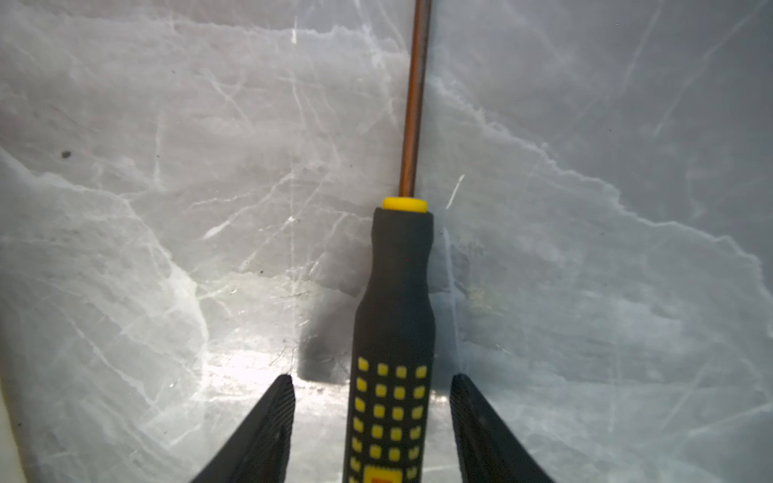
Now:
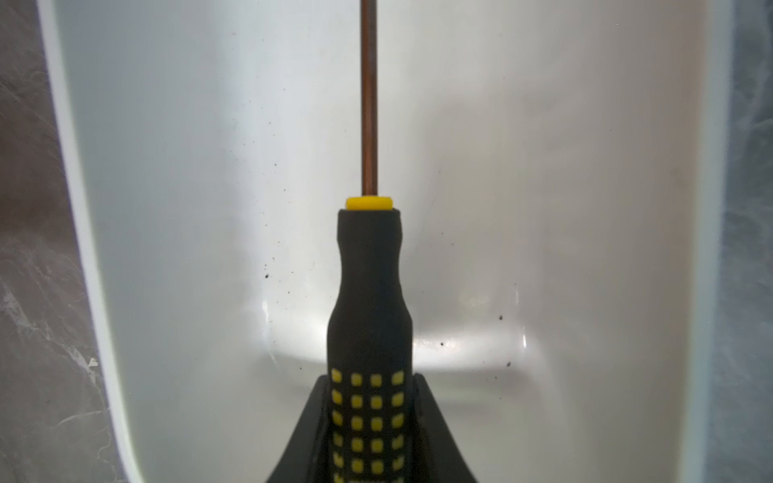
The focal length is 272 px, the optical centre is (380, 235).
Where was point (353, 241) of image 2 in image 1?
moved
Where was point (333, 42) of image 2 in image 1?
out of view
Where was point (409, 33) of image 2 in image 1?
out of view
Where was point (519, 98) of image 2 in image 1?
out of view
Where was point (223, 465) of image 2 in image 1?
out of view
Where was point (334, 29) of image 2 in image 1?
out of view
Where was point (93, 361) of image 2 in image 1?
out of view
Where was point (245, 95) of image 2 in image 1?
out of view
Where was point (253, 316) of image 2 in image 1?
out of view
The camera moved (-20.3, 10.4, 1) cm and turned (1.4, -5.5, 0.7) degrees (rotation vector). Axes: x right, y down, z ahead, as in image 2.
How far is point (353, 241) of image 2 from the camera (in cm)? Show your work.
In image 1: it moved, so can't triangulate
Estimated depth ≈ 7.9 cm
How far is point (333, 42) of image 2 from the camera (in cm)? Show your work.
In image 1: out of view, so can't triangulate
Estimated depth ≈ 12.4 cm
